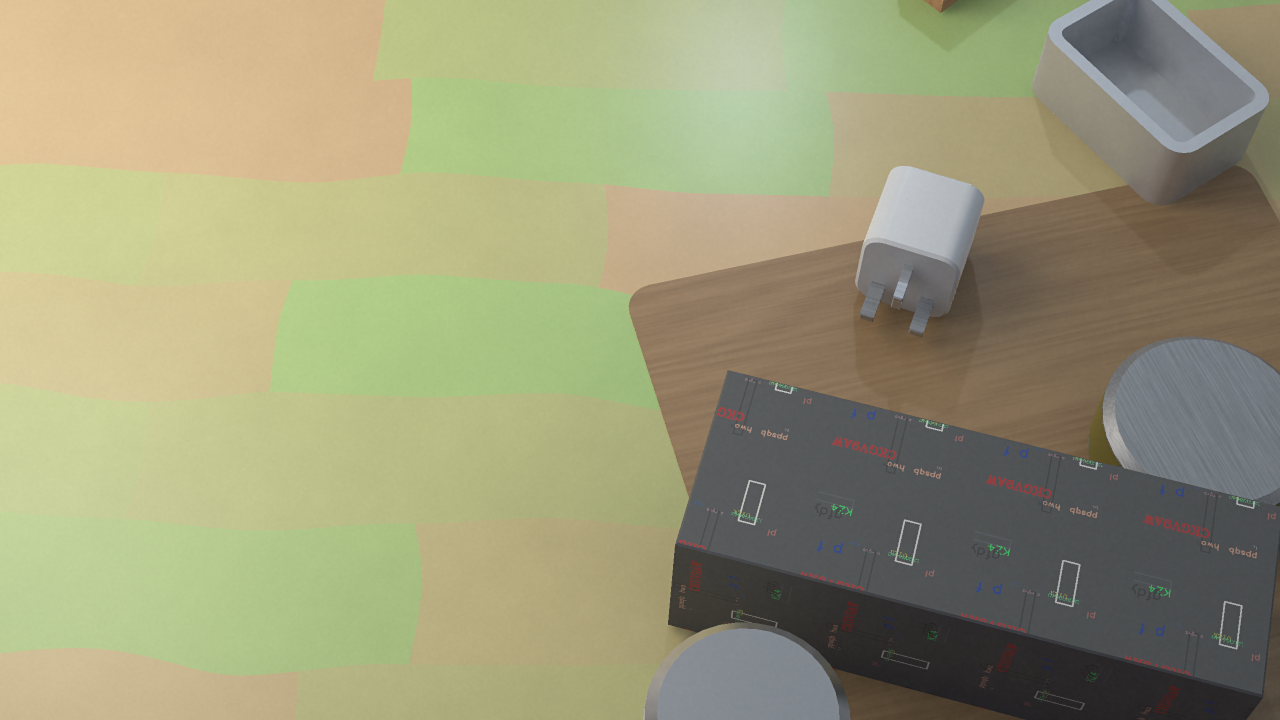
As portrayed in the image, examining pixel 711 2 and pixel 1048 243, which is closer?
pixel 1048 243

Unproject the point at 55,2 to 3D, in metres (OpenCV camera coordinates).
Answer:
(-0.282, -0.172, 0.929)

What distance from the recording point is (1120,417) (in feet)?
2.545

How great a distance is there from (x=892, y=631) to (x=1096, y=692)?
0.078m

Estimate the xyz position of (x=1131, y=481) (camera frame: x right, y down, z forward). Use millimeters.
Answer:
(184, 45, 719)

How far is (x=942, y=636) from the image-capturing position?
0.703 meters

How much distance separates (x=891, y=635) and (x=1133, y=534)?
96 millimetres

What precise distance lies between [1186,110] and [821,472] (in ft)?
1.019

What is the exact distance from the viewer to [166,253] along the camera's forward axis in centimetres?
85.1

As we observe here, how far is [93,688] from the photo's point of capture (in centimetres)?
74.0

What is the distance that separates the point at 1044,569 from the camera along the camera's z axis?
27.50 inches

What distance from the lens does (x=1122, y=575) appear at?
69.8cm

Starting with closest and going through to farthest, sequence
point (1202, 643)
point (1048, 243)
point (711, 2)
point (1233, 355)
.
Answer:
1. point (1202, 643)
2. point (1233, 355)
3. point (1048, 243)
4. point (711, 2)

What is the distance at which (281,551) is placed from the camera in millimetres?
774

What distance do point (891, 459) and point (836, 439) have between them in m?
0.022

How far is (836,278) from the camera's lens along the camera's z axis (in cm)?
85.2

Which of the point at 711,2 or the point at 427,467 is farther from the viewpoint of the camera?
the point at 711,2
